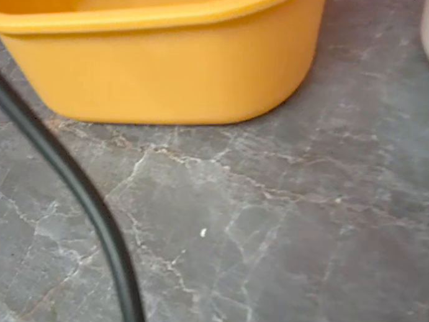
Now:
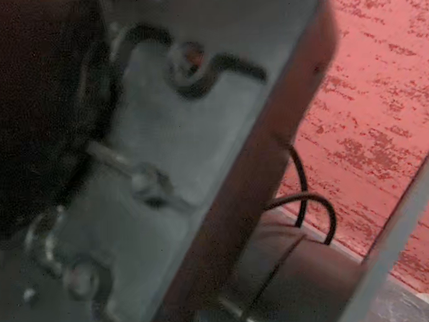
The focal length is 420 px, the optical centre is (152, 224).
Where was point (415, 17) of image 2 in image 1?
out of view
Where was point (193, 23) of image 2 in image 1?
out of view
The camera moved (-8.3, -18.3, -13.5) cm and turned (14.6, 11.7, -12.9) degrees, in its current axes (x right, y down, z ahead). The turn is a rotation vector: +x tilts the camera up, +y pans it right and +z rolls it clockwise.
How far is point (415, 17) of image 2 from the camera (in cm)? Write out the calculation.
Same point in image 1: out of view, so can't triangulate
Estimated depth ≈ 40.4 cm
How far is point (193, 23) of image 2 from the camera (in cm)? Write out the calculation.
Same point in image 1: out of view, so can't triangulate
Estimated depth ≈ 5.8 cm
